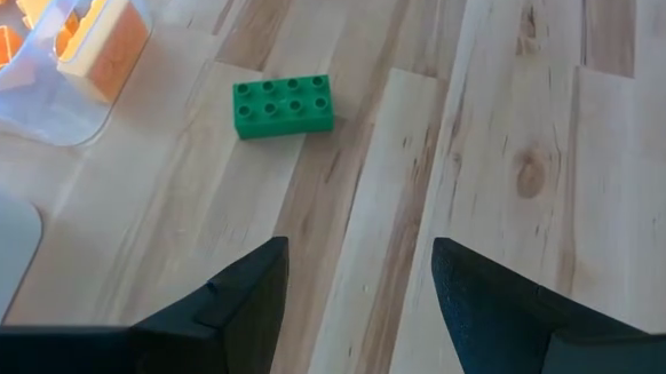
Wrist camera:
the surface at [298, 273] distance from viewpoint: 22.7 centimetres
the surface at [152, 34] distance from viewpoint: 28.2 centimetres
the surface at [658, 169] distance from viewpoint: 25.1 centimetres
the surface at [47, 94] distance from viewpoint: 20.3 centimetres
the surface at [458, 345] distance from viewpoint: 9.1 centimetres
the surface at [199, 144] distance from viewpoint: 25.3 centimetres
